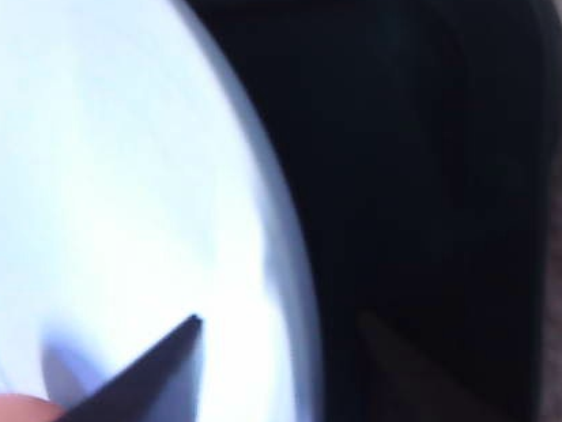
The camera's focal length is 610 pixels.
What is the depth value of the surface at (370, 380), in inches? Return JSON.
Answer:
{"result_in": 4.3}
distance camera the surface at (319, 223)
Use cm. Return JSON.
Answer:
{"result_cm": 12.6}
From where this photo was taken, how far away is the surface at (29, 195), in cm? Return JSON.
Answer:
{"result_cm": 18.4}
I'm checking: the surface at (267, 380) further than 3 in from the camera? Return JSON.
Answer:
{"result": true}
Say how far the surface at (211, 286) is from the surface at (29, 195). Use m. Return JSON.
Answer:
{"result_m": 0.077}
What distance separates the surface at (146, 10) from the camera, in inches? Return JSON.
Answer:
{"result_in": 4.9}
